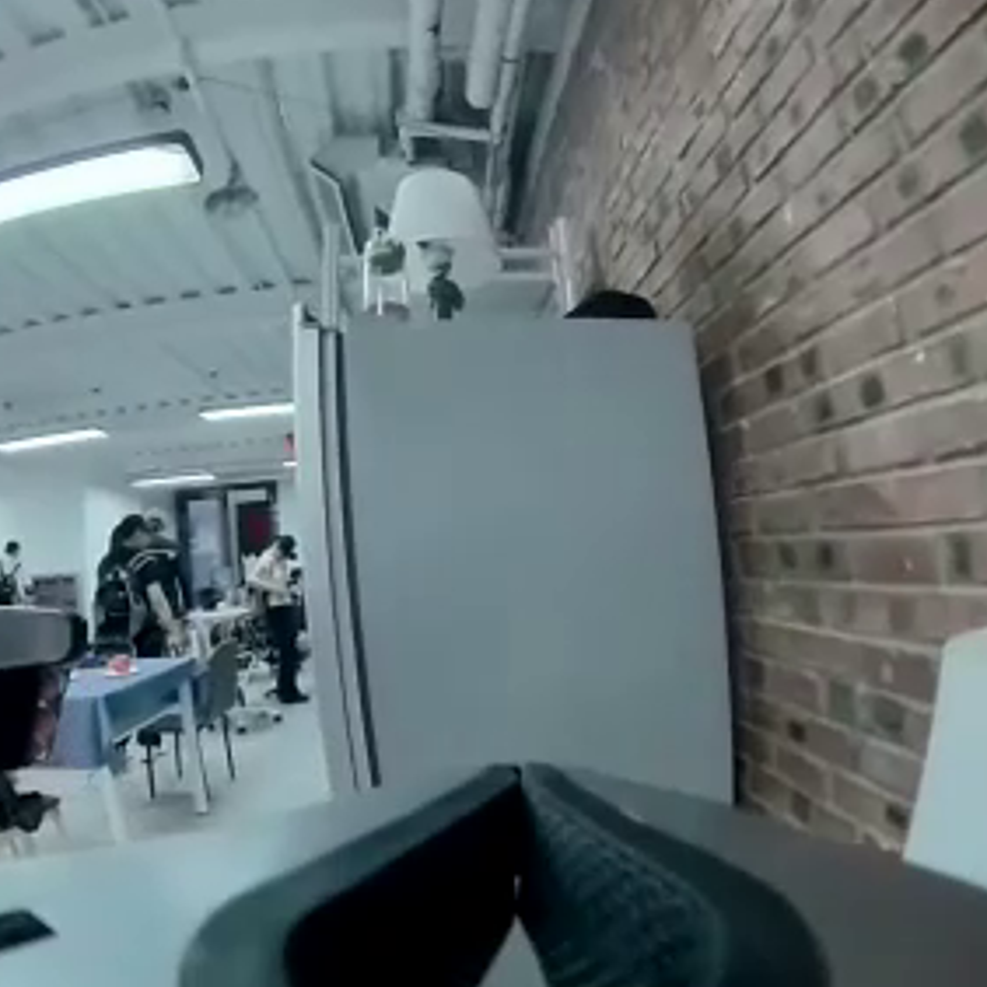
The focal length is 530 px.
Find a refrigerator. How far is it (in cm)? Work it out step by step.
Location: (502, 484)
Edge pixels: (302, 560), (719, 560)
Size in the image = 719 − 302 = 417 px
Real size ≈ 54.8 cm
Distance from the camera = focal length × real size / size in the image = 530 × 54.8 / 417 = 69.6 cm
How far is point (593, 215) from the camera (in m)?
1.250
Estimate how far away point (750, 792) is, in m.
0.761
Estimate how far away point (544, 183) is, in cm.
165.3
